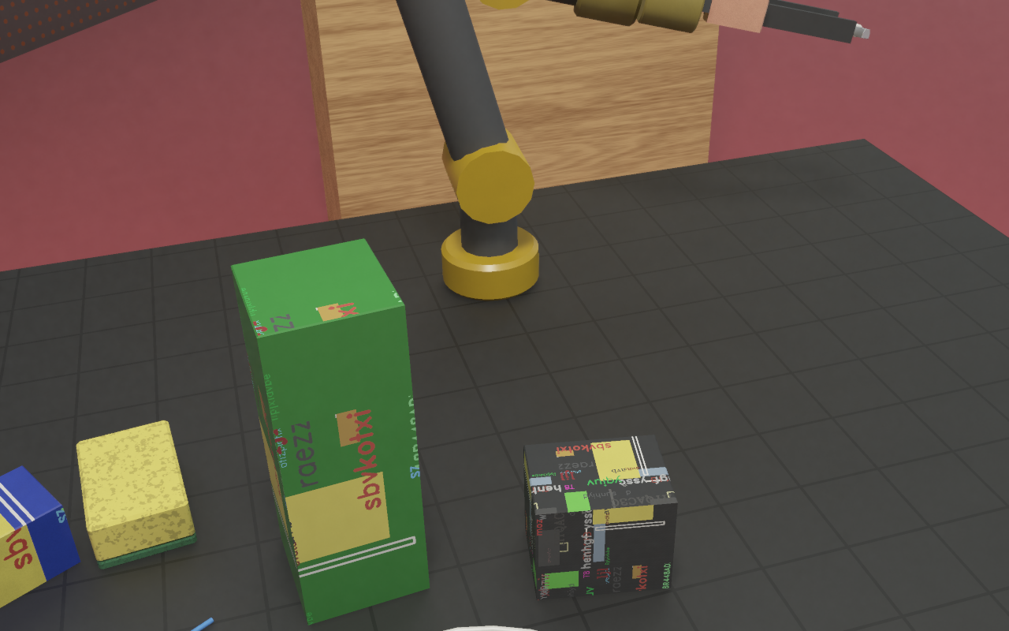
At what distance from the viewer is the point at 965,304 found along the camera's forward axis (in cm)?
89.3

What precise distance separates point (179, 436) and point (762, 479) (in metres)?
0.408

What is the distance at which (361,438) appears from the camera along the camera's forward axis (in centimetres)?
56.9

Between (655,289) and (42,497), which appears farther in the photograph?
(655,289)

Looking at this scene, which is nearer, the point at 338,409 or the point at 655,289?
the point at 338,409

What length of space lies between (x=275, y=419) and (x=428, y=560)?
0.560ft

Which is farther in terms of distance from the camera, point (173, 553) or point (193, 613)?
point (173, 553)

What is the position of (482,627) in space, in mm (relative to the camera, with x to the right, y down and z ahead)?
(-13, 177, 614)

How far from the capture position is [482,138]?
85.2 centimetres

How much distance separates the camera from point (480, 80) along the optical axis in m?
0.833

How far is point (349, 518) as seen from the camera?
0.594 meters

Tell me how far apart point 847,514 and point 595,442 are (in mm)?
176

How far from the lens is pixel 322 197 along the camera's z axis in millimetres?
2576

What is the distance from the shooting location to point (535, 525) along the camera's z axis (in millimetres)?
603

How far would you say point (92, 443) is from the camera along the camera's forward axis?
714 mm

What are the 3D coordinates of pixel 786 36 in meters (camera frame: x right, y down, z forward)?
(0.904, -0.894, 3.473)

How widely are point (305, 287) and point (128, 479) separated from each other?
221 millimetres
